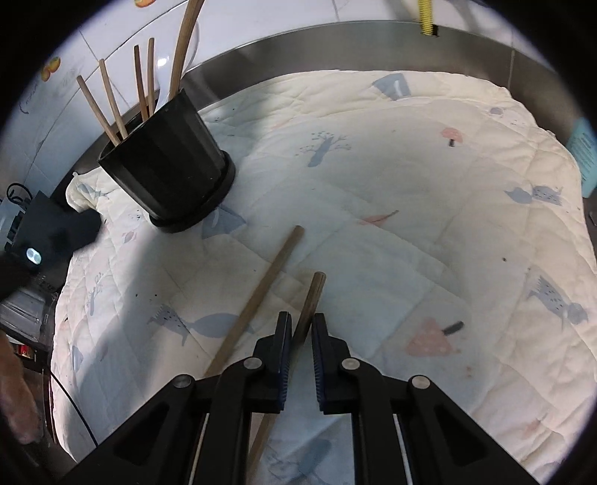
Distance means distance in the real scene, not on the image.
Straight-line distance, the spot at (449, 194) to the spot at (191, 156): 0.212 meters.
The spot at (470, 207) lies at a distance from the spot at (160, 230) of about 0.289 meters.
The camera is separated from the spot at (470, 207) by 0.136 meters.
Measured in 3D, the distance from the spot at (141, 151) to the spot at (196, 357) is 0.159 meters.
